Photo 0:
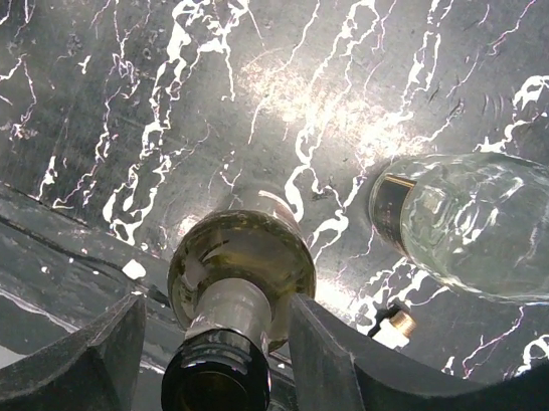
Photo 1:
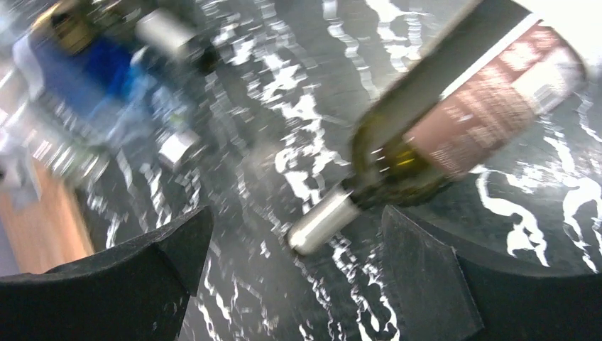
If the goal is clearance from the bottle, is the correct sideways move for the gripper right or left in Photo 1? left
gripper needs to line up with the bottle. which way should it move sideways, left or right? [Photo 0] right
